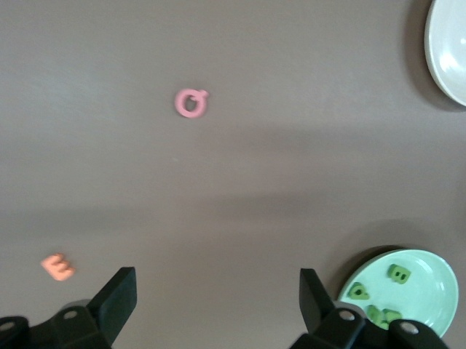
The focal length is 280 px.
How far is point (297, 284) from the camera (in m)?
0.411
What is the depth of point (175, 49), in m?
0.319
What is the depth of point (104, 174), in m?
0.337
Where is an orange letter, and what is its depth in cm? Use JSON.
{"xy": [58, 267], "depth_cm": 34.5}
